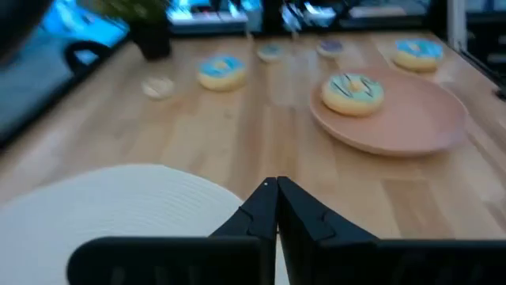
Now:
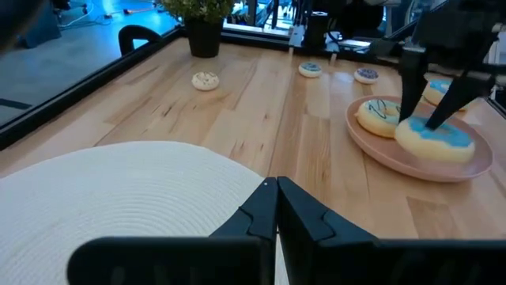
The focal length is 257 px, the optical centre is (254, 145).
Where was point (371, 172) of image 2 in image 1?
[343, 159]
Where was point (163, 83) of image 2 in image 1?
[114, 99]
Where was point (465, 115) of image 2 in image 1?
[435, 74]
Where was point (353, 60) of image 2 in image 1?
[316, 33]
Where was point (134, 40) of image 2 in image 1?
[80, 57]
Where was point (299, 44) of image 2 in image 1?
[257, 28]
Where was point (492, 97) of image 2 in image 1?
[463, 48]
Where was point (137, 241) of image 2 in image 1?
on the gripper
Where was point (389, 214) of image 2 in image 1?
[364, 204]
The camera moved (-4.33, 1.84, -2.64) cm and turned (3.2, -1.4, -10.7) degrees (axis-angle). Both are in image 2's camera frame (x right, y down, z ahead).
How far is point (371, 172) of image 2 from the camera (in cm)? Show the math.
In image 1: (343, 159)
Lens distortion: small
With the camera's turn undone = (343, 159) rotated by (-3.2, 1.4, 10.7) degrees = (345, 191)
Parallax in x = 345 − 371 = -26 px
Pixels from centre = 345 − 254 = 91 px
Depth = (focal length × move right − pixels from centre × move ahead) ÷ parallax = (257 × (-4.33) − 91 × (-2.64)) ÷ (-26) = (-1112.81 − (-240.24)) ÷ (-26) = -872.57 ÷ (-26) = 33.6 cm
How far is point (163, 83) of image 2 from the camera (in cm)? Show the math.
In image 1: (114, 99)
Lens distortion: small
With the camera's turn undone = (114, 99) rotated by (-3.2, 1.4, 10.7) degrees = (133, 90)
Parallax in x = 133 − 163 = -30 px
Pixels from centre = 133 − 254 = -121 px
Depth = (focal length × move right − pixels from centre × move ahead) ÷ parallax = (257 × (-4.33) − (-121) × (-2.64)) ÷ (-30) = (-1112.81 − 319.44) ÷ (-30) = -1432.25 ÷ (-30) = 47.7 cm
